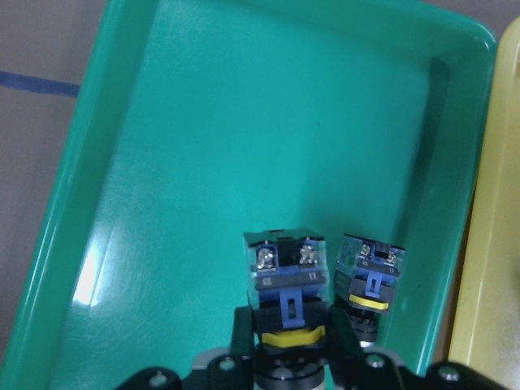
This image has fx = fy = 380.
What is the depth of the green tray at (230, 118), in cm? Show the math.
True span ≈ 25.7 cm
Edges: (53, 195), (470, 195)
Span in the image = 470 − 53 = 417 px
Depth = focal length × true span ÷ span in the image = 380 × 25.7 ÷ 417 = 23.4 cm
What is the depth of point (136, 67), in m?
0.251
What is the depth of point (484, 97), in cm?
24.3
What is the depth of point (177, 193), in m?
0.252
